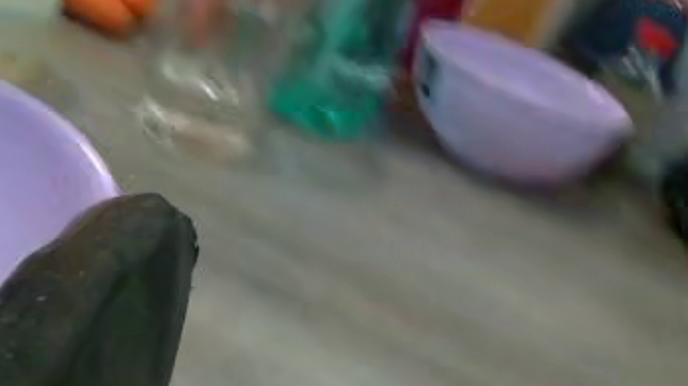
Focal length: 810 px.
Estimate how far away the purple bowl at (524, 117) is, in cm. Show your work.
Real span ≈ 12.7 cm
Endpoints: (414, 74), (612, 152)
Apparent span = √((612 - 414)² + (152 - 74)²) = 213 px
Distance = focal length × real span / apparent span = 810 × 12.7 / 213 = 48.3 cm
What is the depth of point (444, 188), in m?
0.46
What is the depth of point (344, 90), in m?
0.45
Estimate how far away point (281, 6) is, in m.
0.36
